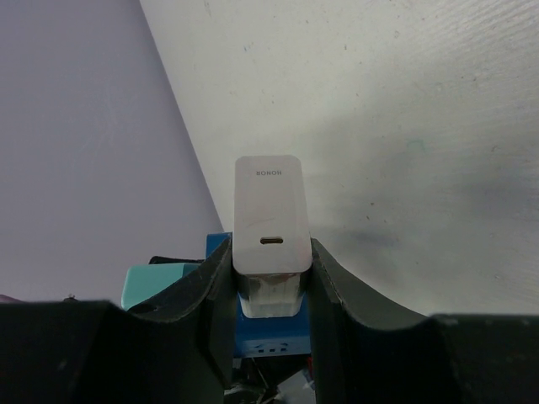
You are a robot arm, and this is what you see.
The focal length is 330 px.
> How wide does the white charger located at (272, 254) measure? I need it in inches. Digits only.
1.1
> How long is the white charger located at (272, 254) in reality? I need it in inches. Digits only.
2.8
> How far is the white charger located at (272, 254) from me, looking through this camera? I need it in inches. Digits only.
4.7
